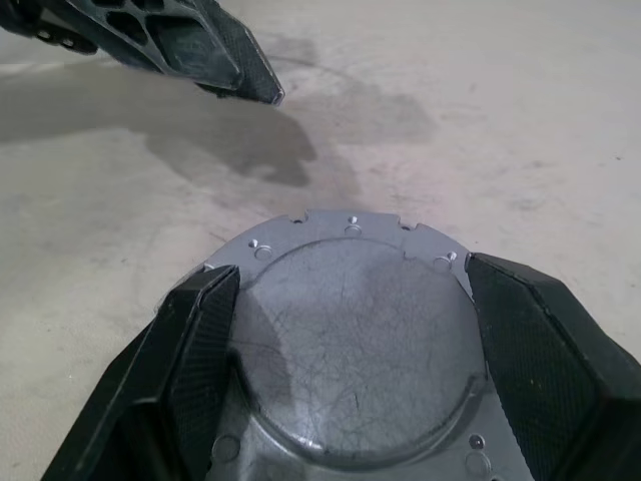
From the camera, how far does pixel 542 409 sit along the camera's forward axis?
6.7cm

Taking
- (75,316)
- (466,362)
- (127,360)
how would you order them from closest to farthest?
(127,360)
(466,362)
(75,316)

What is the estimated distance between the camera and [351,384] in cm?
8.6

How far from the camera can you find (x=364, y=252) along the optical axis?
10.9 centimetres

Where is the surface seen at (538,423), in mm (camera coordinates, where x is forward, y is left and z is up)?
(68, -39, -32)

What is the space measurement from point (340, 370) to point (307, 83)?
0.627 feet

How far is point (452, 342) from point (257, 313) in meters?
0.05

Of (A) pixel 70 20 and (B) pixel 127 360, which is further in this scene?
(A) pixel 70 20

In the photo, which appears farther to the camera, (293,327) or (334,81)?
(334,81)

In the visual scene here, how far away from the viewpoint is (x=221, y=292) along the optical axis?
0.09 m

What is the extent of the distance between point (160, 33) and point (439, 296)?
0.10m

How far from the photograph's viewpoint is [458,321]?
97mm

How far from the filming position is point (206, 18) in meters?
0.10

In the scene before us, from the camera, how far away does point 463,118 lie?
0.22m

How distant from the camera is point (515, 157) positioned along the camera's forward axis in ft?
0.66

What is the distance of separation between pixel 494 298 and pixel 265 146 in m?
0.14

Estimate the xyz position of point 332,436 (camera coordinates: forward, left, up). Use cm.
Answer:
(8.0, -0.4, -4.0)

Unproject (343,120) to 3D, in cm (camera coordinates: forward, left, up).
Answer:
(21.5, -1.6, 6.5)

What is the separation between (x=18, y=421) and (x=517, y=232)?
187 mm

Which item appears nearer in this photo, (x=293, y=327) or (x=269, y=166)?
(x=293, y=327)

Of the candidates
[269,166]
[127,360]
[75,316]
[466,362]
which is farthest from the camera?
[269,166]

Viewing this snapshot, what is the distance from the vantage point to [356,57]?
25.6 cm

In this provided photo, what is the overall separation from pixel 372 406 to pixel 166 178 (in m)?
0.14
